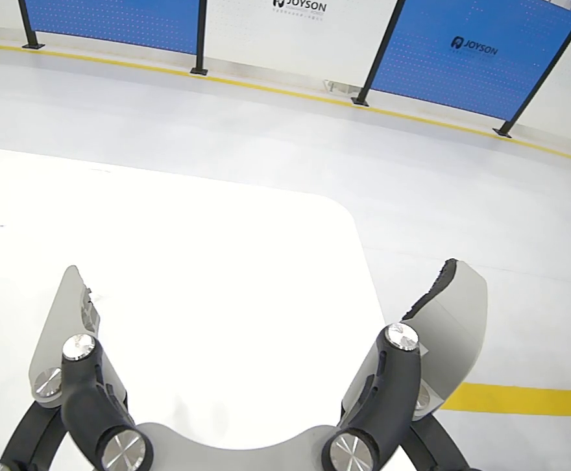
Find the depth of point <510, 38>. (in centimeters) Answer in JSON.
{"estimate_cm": 248}
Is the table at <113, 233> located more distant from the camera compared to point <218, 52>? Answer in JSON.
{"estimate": false}
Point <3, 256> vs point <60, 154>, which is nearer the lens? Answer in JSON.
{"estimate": "point <3, 256>"}
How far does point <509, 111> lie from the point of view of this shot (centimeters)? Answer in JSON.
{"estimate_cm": 286}
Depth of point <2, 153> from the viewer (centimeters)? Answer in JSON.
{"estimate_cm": 39}
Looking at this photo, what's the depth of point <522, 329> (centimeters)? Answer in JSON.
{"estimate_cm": 141}
